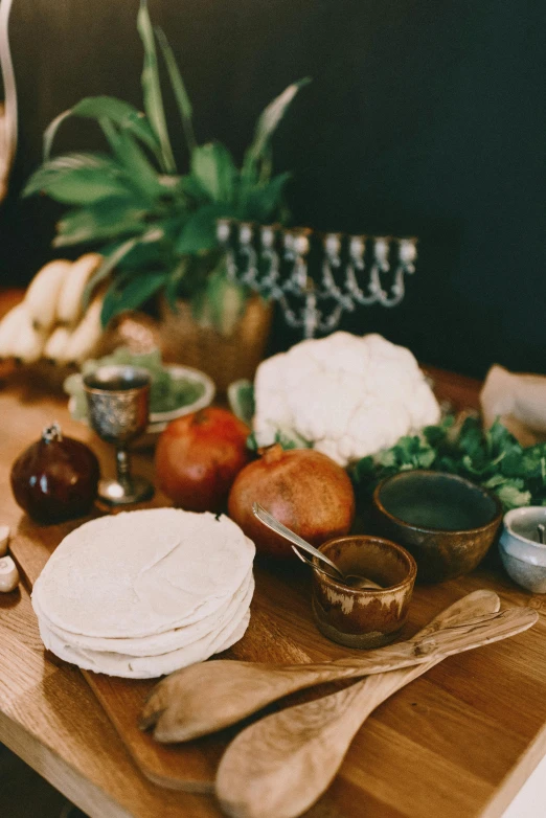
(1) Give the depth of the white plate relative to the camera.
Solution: ~37 inches
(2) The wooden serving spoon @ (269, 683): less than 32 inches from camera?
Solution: yep
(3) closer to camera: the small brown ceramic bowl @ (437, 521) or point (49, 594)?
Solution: point (49, 594)
